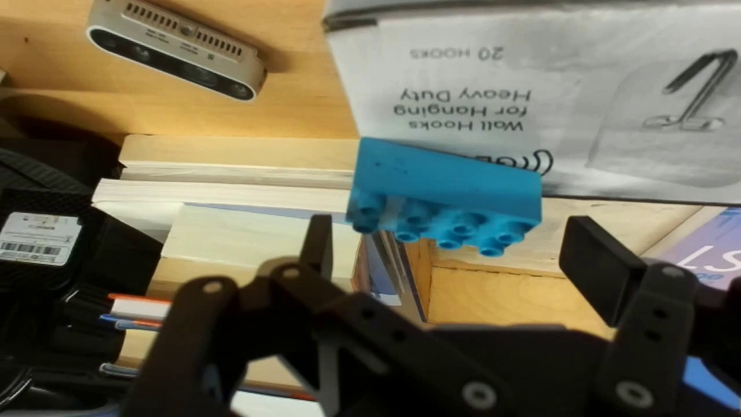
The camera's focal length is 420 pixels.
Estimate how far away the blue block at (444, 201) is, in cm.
13.9
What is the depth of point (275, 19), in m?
0.219
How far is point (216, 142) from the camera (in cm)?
33.3
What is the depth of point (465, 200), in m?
0.142
